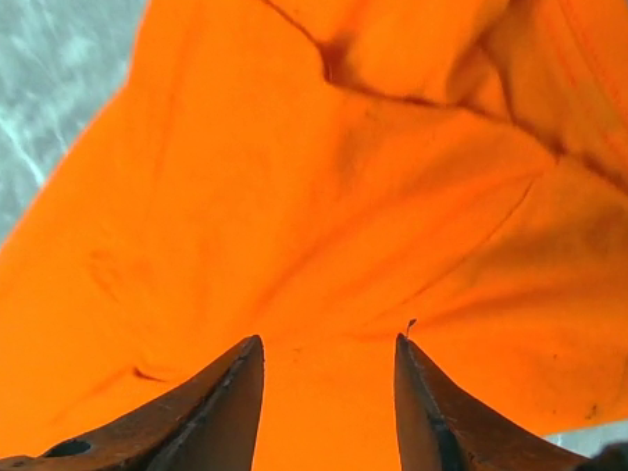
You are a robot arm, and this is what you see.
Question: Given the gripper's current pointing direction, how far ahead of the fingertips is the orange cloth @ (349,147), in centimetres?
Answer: 6.6 centimetres

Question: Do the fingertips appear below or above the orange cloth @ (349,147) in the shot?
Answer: below

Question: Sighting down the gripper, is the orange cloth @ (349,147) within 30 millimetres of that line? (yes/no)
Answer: yes

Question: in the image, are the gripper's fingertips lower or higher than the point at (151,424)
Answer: higher

